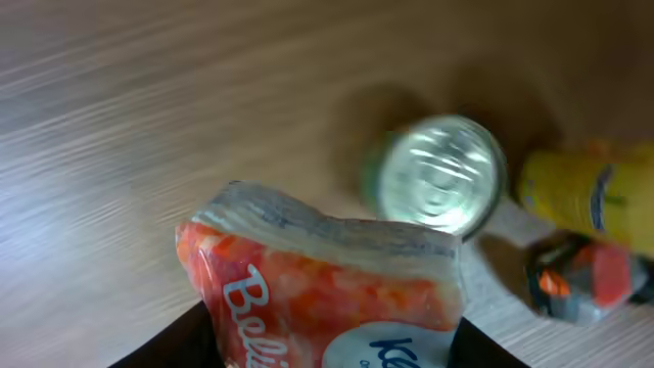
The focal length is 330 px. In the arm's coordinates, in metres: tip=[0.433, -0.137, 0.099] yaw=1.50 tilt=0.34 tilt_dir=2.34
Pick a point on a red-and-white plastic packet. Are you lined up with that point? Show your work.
Red-and-white plastic packet: pixel (327, 286)
Where the gripper would land: (282, 207)
Error right in the image ≈ -0.004 m
Error up in the image ≈ 0.020 m, after correcting for the viewing angle (in raw pixels, the point is below the landing spot)
Image right, in the arm's axes = (cos(yaw), sin(yaw)) = (cos(1.50), sin(1.50)) = (0.071, 0.997)
Image up, in the arm's axes = (-sin(yaw), cos(yaw)) = (-0.997, 0.071)
Move = error right × image right + error up × image up = -0.004 × (0.071, 0.997) + 0.020 × (-0.997, 0.071) = (-0.020, -0.003) m
Target = tip + move = (0.433, -0.137) + (-0.020, -0.003) = (0.413, -0.140) m
Distance to move = √((-0.020)² + (-0.003)²) = 0.02022 m
Lined up (within 0.02 m)? 0.02022 ≥ 0.02, so no
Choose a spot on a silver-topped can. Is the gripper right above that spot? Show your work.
Silver-topped can: pixel (439, 176)
Where the gripper would land: (282, 207)
Error right in the image ≈ 0.085 m
Error up in the image ≈ 0.022 m
Image right, in the arm's axes = (cos(yaw), sin(yaw)) = (cos(1.50), sin(1.50)) = (0.071, 0.997)
Image up, in the arm's axes = (-sin(yaw), cos(yaw)) = (-0.997, 0.071)
Move = error right × image right + error up × image up = 0.085 × (0.071, 0.997) + 0.022 × (-0.997, 0.071) = (-0.016, 0.086) m
Target = tip + move = (0.433, -0.137) + (-0.016, 0.086) = (0.417, -0.051) m
Distance to move = √((-0.016)² + 0.086²) = 0.087 m
Lined up (within 0.02 m)? 0.087 ≥ 0.02, so no
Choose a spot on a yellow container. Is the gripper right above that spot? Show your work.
Yellow container: pixel (592, 194)
Where the gripper would land: (282, 207)
Error right in the image ≈ 0.155 m
Error up in the image ≈ 0.015 m
Image right, in the arm's axes = (cos(yaw), sin(yaw)) = (cos(1.50), sin(1.50)) = (0.071, 0.997)
Image up, in the arm's axes = (-sin(yaw), cos(yaw)) = (-0.997, 0.071)
Move = error right × image right + error up × image up = 0.155 × (0.071, 0.997) + 0.015 × (-0.997, 0.071) = (-0.004, 0.156) m
Target = tip + move = (0.433, -0.137) + (-0.004, 0.156) = (0.429, 0.019) m
Distance to move = √((-0.004)² + 0.156²) = 0.156 m
Lined up (within 0.02 m)? 0.156 ≥ 0.02, so no
